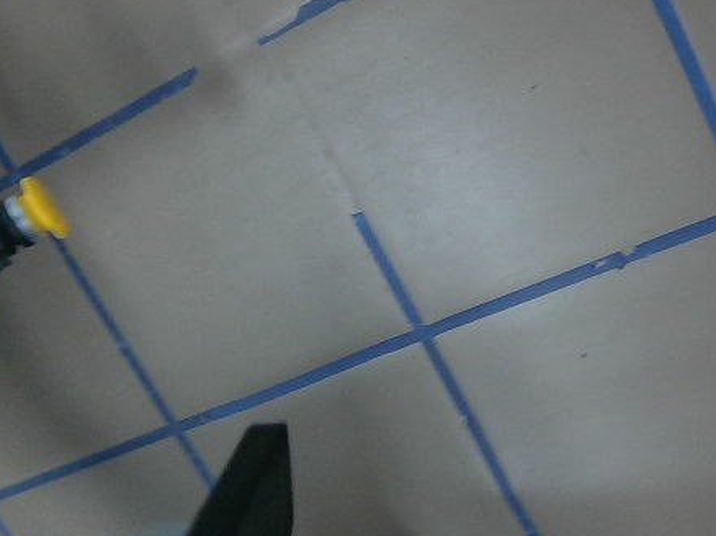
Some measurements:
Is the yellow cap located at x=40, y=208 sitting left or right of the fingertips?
Left
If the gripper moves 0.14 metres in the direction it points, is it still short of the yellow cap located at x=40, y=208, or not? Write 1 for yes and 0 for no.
1
